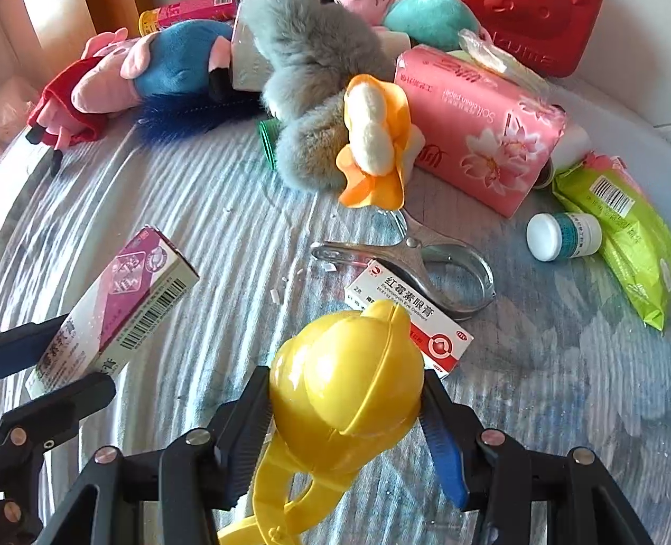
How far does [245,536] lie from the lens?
0.325 feet

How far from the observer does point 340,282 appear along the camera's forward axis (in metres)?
0.200

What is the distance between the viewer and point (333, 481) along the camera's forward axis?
3.85 inches

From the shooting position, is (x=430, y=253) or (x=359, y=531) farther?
(x=430, y=253)

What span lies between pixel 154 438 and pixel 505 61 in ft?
1.063

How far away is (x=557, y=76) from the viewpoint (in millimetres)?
360

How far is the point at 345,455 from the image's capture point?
0.305 ft

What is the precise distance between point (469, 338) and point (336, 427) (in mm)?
107

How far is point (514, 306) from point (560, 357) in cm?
4.9

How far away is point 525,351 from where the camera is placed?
0.579 ft

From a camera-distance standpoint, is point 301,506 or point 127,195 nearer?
point 301,506

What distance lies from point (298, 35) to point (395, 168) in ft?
0.370

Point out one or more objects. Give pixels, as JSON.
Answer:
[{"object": "yellow duck mould", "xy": [343, 384]}]

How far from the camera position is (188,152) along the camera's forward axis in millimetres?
262

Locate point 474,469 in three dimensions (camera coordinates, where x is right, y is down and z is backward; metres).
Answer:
(0.035, 0.050, -0.066)

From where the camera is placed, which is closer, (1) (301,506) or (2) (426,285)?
(1) (301,506)

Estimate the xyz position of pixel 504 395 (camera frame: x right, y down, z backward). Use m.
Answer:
(0.101, 0.072, -0.165)

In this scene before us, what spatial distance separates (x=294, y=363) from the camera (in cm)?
10.2
